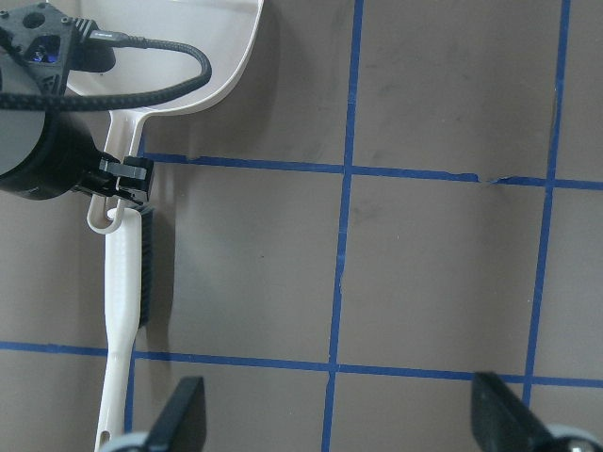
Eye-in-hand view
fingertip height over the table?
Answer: 14.1 in
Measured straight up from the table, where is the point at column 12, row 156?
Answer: 9.7 in
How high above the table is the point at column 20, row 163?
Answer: 9.7 in
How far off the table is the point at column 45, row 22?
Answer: 9.2 in
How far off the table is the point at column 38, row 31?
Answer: 9.3 in
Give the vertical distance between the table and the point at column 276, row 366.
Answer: 0.0 in
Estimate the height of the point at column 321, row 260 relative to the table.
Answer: 0.0 in
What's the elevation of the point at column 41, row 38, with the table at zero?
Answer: 9.3 in
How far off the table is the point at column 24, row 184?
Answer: 9.0 in
